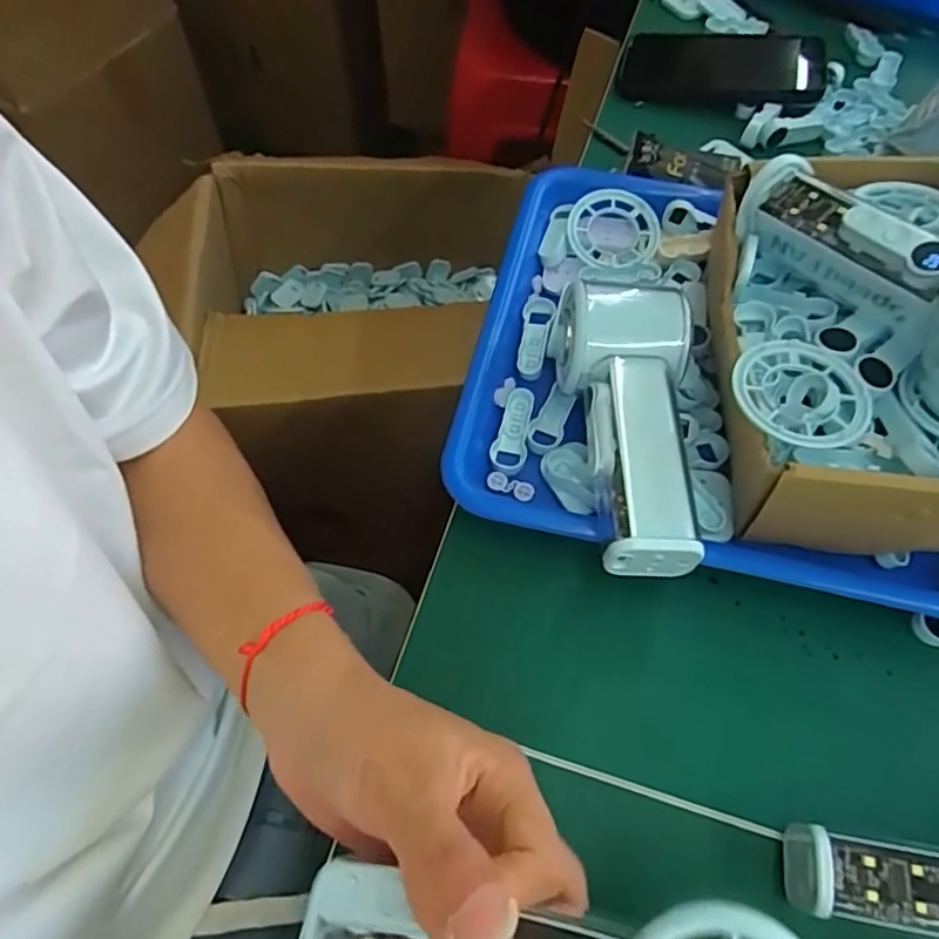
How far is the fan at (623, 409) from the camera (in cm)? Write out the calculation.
Edges: (621, 284), (634, 577)
Physical size ≈ 14.2 cm
Size in pixels = sqrt((634 - 621)^2 + (577 - 284)^2) = 293 px
Focal length ≈ 650 px
Depth = focal length * physical size / size in pixels = 650 * 14.2 / 293 = 31.5 cm
